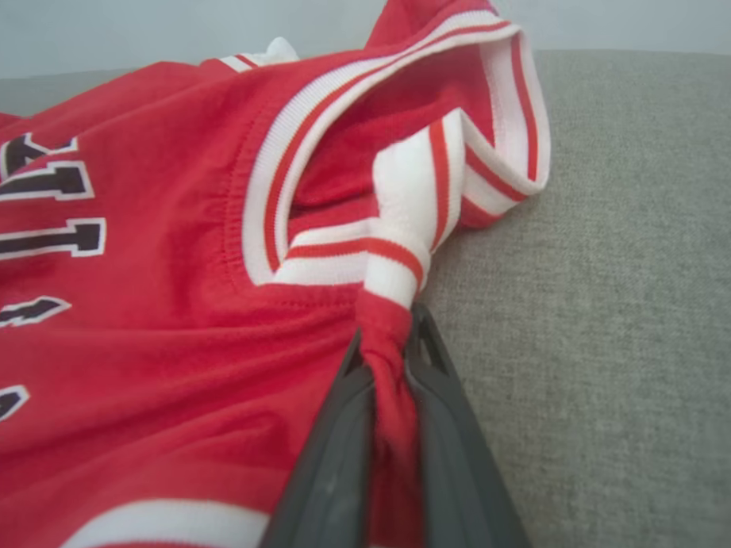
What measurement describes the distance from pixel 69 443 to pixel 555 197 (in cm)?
14.8

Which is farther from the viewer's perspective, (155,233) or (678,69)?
(678,69)

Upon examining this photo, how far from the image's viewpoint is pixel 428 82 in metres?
0.127

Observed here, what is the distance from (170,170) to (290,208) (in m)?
0.042

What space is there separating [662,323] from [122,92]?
7.93 inches

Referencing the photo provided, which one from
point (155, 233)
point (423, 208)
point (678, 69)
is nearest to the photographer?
point (423, 208)

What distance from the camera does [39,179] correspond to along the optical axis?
0.129m

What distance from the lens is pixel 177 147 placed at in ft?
0.429

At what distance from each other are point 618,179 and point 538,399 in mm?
88

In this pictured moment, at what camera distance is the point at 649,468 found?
7.2 centimetres

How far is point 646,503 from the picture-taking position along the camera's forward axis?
2.71 inches

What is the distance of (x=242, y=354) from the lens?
102 mm

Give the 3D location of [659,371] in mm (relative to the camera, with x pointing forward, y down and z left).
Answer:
(83, 23, -69)

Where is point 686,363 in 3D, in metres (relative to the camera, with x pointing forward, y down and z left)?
(0.083, 0.021, -0.076)

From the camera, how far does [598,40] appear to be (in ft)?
1.096

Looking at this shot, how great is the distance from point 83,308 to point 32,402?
27 millimetres

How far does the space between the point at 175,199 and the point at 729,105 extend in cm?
22.8

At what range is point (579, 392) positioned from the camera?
8.3 centimetres

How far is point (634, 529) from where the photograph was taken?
0.220 feet

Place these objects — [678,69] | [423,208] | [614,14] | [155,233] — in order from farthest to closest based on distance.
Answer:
[614,14] > [678,69] > [155,233] > [423,208]

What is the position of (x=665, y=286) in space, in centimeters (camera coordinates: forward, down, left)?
(9.6, 0.3, -8.1)

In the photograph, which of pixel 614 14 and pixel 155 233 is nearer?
pixel 155 233

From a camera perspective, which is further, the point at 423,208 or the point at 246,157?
the point at 246,157
